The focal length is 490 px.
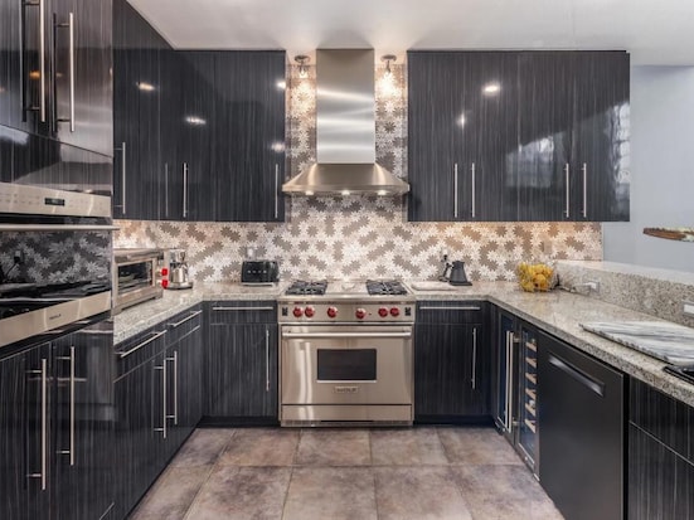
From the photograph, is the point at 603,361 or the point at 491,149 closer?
the point at 603,361

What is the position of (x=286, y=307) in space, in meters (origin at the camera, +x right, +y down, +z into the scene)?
(-0.40, 0.32, 3.25)

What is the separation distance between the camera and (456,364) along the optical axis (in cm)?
327

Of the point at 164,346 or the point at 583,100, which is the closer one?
the point at 164,346

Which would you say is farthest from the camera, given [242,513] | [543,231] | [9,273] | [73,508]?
[543,231]

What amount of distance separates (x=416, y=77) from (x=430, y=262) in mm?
1402

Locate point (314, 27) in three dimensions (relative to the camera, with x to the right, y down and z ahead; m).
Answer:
(-0.21, -1.49, 3.11)

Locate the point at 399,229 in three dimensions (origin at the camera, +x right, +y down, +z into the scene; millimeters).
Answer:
(424, -242, 3883)

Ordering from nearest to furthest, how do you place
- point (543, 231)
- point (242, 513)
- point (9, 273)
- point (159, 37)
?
point (9, 273) → point (242, 513) → point (159, 37) → point (543, 231)

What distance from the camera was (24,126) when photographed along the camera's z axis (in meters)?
1.37

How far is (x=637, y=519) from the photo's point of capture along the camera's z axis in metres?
1.51

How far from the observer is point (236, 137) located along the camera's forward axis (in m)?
3.49

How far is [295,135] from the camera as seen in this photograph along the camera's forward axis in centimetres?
386

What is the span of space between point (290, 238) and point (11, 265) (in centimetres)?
263

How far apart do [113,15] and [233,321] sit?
190cm

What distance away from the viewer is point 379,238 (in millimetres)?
3892

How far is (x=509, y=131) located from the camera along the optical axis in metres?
3.46

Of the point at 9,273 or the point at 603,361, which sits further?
the point at 603,361

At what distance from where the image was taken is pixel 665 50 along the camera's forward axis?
11.2ft

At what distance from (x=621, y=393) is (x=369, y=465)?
5.29ft

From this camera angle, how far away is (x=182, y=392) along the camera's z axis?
2845mm

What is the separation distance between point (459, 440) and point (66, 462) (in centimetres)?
229

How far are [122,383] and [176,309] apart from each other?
0.71 m
